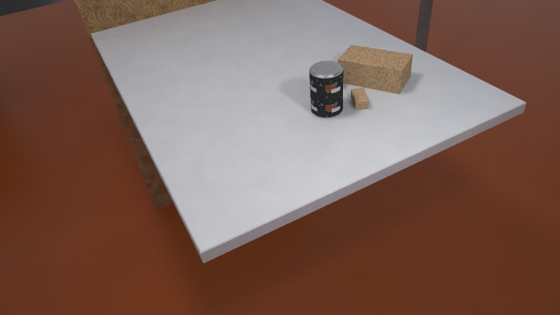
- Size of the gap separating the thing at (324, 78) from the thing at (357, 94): 2.7 cm
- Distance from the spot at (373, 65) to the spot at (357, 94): 8.6 cm
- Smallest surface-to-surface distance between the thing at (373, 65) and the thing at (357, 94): 3.8 cm
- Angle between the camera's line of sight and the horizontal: 39 deg
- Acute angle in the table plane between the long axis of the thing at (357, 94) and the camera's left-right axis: 86 deg
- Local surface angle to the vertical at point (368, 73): 0 deg
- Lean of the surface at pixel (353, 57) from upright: 89 deg
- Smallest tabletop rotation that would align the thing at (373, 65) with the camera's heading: 56 deg
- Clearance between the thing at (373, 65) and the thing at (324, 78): 8.9 cm
